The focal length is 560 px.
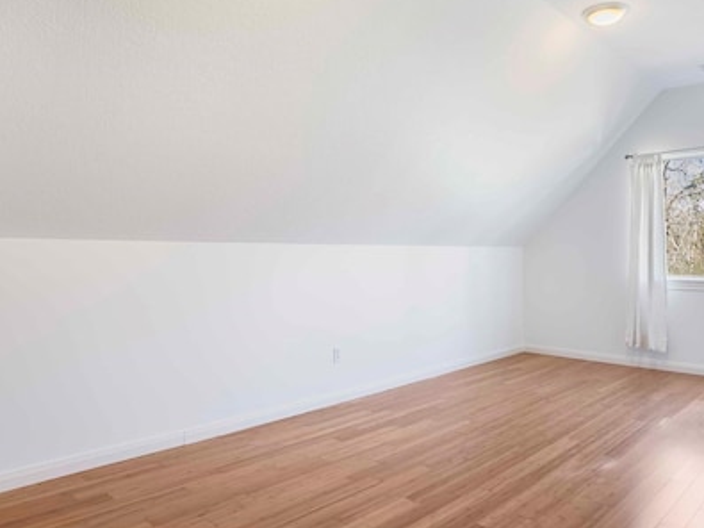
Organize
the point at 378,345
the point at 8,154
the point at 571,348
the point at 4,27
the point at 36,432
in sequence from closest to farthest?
the point at 4,27 < the point at 8,154 < the point at 36,432 < the point at 378,345 < the point at 571,348

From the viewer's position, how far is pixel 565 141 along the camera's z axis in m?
4.86

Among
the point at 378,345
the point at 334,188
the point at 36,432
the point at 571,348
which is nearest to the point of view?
the point at 36,432

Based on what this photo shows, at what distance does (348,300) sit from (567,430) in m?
1.85

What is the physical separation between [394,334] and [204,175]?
2.35 m

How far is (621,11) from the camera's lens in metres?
3.29

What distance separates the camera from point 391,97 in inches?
131

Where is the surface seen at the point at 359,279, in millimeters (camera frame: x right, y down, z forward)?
(74, 113, 4563)

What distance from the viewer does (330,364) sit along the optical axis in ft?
14.3

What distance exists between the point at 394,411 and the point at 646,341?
110 inches

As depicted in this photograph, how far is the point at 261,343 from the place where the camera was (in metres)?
3.90

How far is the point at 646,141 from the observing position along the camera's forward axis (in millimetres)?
5288

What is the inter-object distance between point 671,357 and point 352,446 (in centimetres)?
357

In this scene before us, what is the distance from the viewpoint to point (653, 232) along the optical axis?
17.0 ft

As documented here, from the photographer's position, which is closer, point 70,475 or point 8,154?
point 8,154

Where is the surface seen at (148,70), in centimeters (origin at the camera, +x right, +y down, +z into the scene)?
(-89, -87, 250)

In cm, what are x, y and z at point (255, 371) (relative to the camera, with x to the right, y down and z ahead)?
(-63, 71, 388)

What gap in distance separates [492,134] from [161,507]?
324 cm

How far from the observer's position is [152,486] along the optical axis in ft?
9.64

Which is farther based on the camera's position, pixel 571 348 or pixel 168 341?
pixel 571 348

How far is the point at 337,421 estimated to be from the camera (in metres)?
3.91

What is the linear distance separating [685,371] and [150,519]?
4.76 metres

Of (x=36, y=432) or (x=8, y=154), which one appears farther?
(x=36, y=432)
